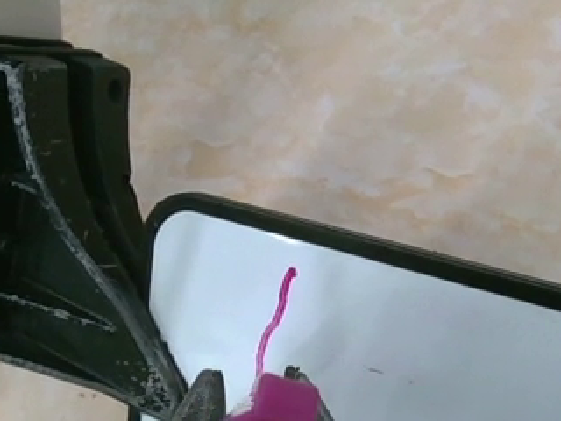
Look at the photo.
Distance of the spot at pixel (430, 411) from the lens (cm)?
17.8 centimetres
Which one is more distant from the lens: the spot at pixel (113, 221) or the spot at pixel (263, 383)?
The spot at pixel (113, 221)
If you measured straight from the spot at pixel (263, 383) to the spot at pixel (184, 181) with a ruler, what would you get (cm)?
30.5 centimetres
Which has the larger depth value, the spot at pixel (184, 181) or the spot at pixel (465, 251)?
The spot at pixel (184, 181)
What's the z-distance of the spot at pixel (502, 358) from the camera (cm)?
16.7 centimetres
Distance of the spot at pixel (447, 344) from the lens (cm)?
17.5 centimetres
